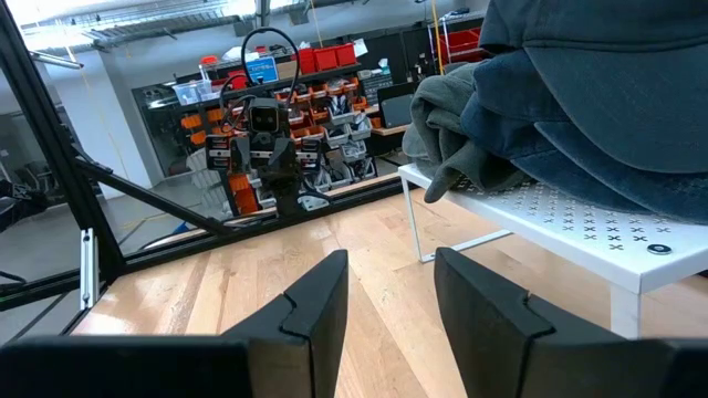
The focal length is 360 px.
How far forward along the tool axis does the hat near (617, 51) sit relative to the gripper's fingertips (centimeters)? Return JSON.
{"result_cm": 15.3}

